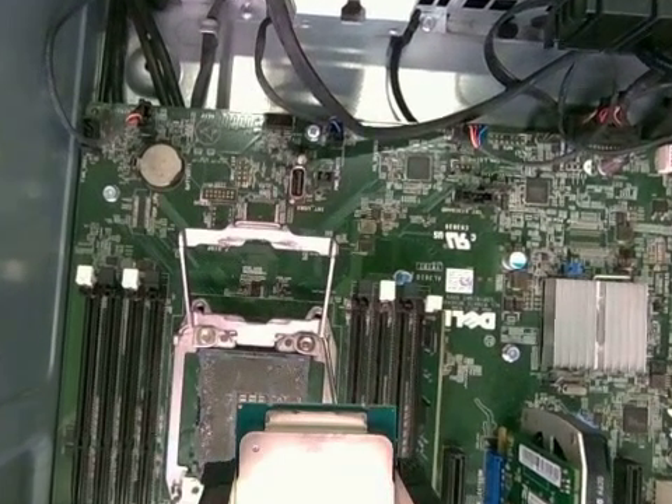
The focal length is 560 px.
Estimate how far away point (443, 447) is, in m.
0.259
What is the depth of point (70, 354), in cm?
25.8
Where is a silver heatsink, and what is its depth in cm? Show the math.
Location: (595, 318)
Edge pixels: (544, 324), (646, 328)
Span in the image = √((646 - 544)² + (328 - 324)²) = 102 px
True span ≈ 4.6 cm
Distance from the camera = focal length × true span / span in the image = 560 × 4.6 / 102 = 25.3 cm
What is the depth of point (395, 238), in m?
0.265
